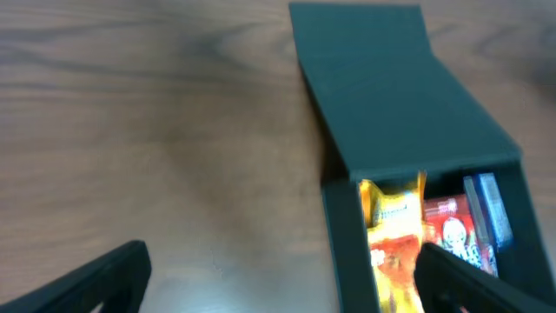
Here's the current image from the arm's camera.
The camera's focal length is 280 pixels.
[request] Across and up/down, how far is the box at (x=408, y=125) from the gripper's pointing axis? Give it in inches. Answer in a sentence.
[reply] To center the box at (x=408, y=125) on the tool axis, the gripper moves 5.4 in right and 1.2 in down.
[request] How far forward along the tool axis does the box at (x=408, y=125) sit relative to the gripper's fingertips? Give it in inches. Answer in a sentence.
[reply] Projected onto the approach axis, the distance from the fingertips to the box at (x=408, y=125) comes to 8.4 in.
